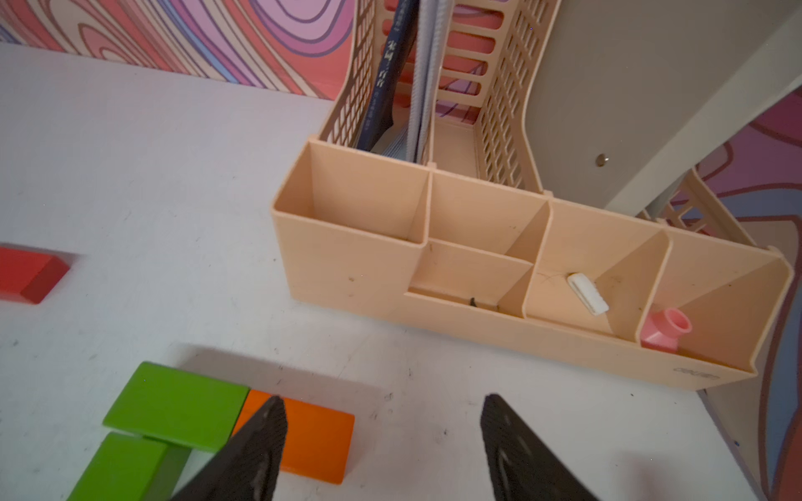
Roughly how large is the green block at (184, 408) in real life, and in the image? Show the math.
Actual size ≈ 5.9 cm
Edge pixels: (120, 392), (235, 421)
Apparent size = √((235 - 120)² + (421 - 392)²) = 119 px
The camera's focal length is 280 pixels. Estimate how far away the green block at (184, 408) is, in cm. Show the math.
Depth = focal length · actual size / apparent size = 280 · 5.9 / 119 = 13.9 cm
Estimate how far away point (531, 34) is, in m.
0.262
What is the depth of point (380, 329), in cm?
21.6
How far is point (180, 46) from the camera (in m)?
0.395
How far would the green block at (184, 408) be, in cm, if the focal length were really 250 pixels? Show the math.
Depth = focal length · actual size / apparent size = 250 · 5.9 / 119 = 12.4 cm
